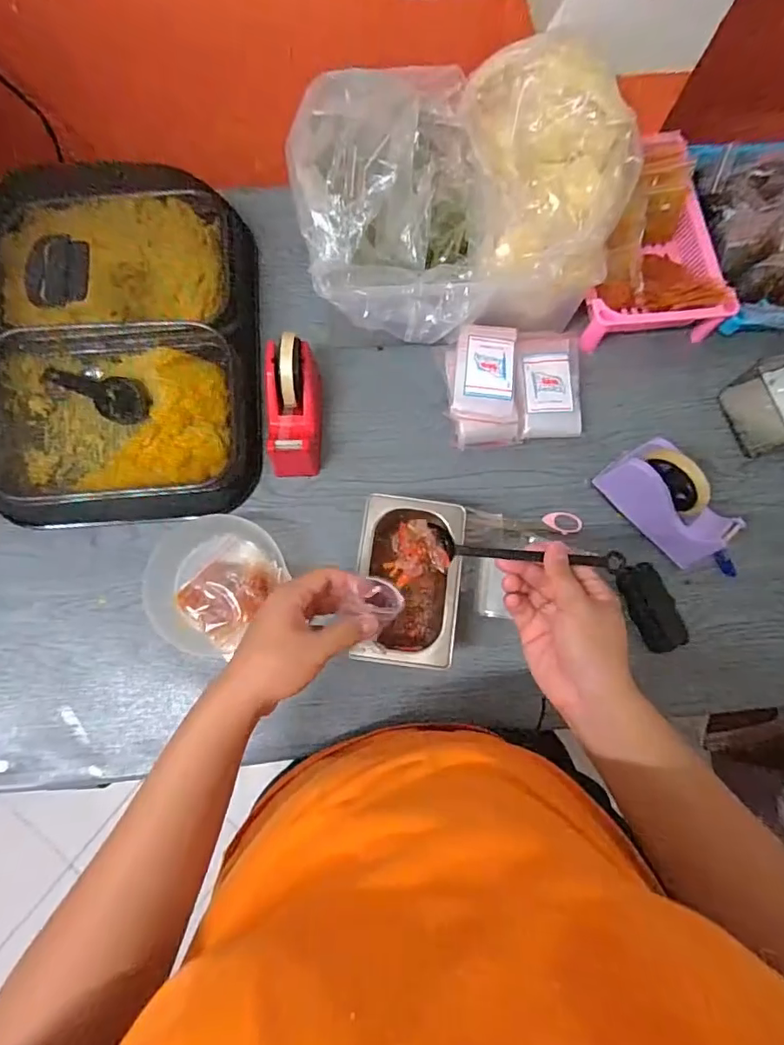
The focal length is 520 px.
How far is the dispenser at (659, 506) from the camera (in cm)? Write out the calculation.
Endpoints: (618, 458), (734, 575)
Actual size ≈ 19.9 cm
Size in the image = √((734 - 618)² + (575 - 458)²) = 165 px
Distance from the camera = focal length · actual size / size in the image = 520 · 19.9 / 165 = 62.7 cm
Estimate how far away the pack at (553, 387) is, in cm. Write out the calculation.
Endpoints: (545, 335), (551, 439)
Actual size ≈ 13.8 cm
Size in the image = √((551 - 545)² + (439 - 335)²) = 104 px
Distance from the camera = focal length · actual size / size in the image = 520 · 13.8 / 104 = 69.0 cm
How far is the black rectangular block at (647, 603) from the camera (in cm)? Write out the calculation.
Endpoints: (630, 564), (671, 652)
Actual size ≈ 12.2 cm
Size in the image = √((671 - 630)² + (652 - 564)²) = 97 px
Distance from the camera = focal length · actual size / size in the image = 520 · 12.2 / 97 = 65.4 cm
